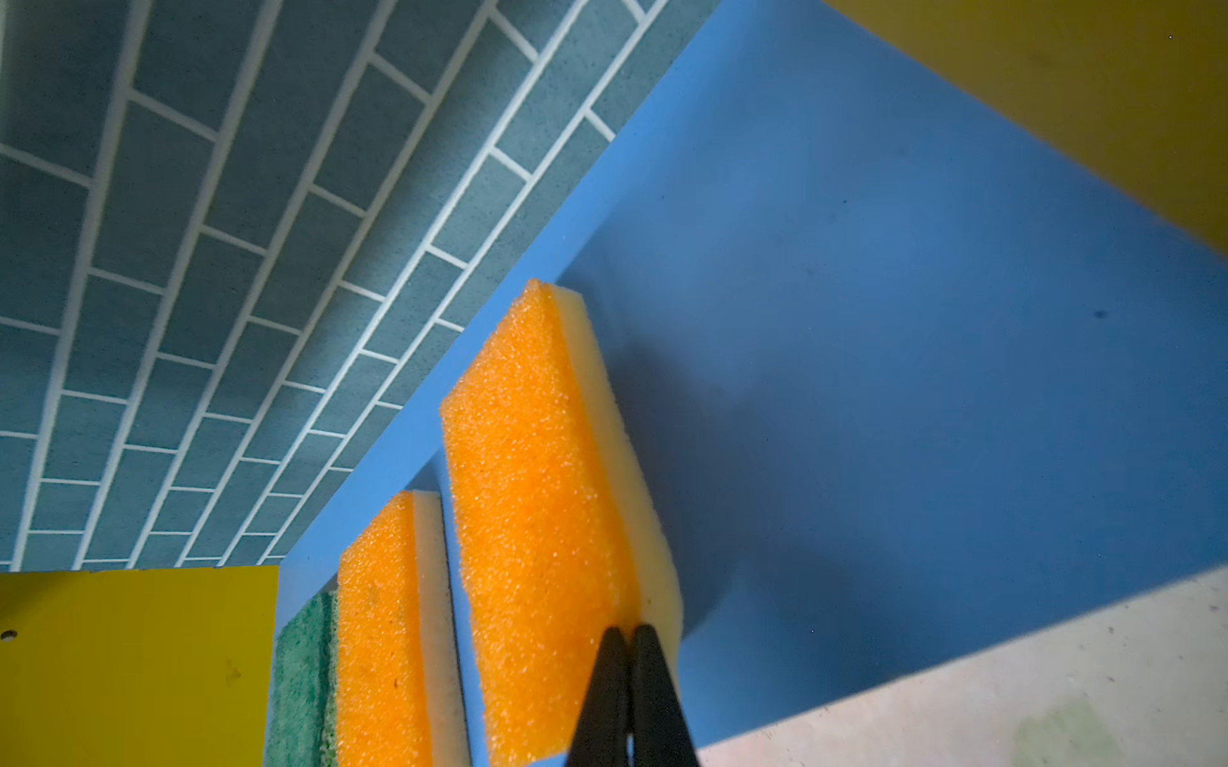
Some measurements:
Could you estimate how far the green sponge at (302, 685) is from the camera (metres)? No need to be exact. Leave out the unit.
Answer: 0.24
